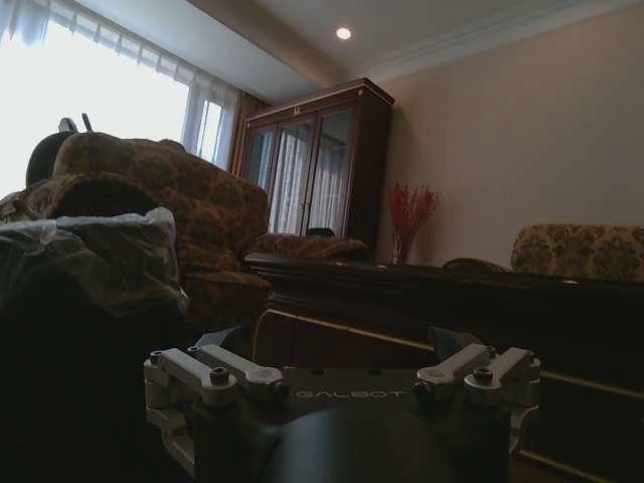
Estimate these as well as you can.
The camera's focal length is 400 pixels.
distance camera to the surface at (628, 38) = 7 feet.
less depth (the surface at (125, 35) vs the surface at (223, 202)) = The surface at (223, 202).
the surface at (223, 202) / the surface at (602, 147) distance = 7 feet.
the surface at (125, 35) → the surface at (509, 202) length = 11 feet.
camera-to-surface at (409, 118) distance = 11 feet.
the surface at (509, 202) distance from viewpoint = 8 feet.
